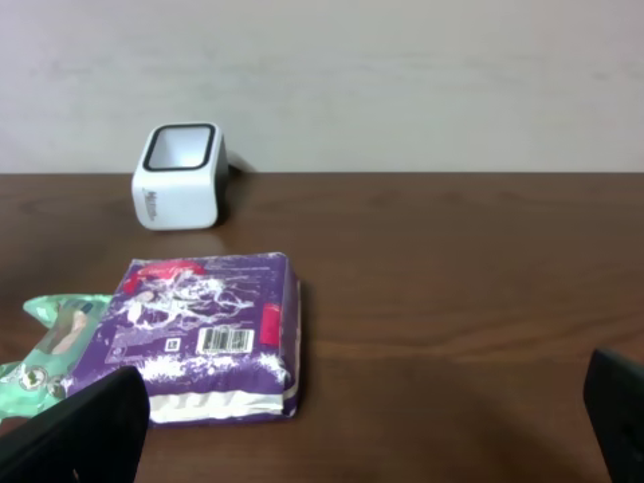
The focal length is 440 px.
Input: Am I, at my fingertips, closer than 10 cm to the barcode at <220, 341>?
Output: No.
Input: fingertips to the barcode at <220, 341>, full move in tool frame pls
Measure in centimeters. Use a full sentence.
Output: The TCP reaches the barcode at <220, 341> after a tool-frame translation of 8.0 cm left, 8.8 cm down and 13.4 cm forward.
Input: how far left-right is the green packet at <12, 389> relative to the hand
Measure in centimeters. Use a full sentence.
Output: The off-center distance of the green packet at <12, 389> from the gripper centerline is 19.8 cm left.
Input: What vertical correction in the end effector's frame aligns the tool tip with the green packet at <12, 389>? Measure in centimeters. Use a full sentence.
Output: The gripper's vertical error to the green packet at <12, 389>, expressed in its own frame, is 11.0 cm down.
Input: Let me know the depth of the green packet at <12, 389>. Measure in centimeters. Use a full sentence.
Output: The distance between the lens and the green packet at <12, 389> is 24.7 cm.
